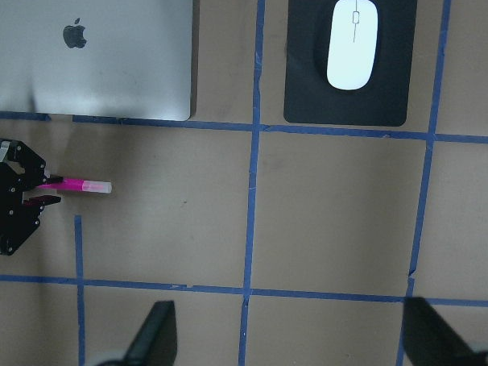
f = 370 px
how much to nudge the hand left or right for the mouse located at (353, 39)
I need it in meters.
right: 0.104

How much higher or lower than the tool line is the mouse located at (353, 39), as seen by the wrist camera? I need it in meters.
up: 0.188

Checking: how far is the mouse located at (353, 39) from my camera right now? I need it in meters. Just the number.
0.468

